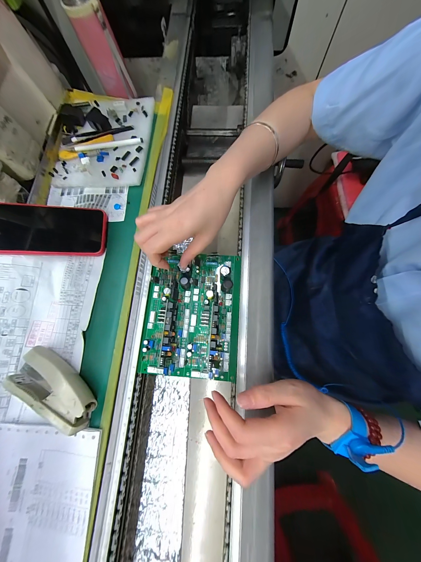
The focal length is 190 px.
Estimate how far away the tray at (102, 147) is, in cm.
34.4
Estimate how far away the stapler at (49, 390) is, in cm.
24.0
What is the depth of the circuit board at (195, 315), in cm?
27.1
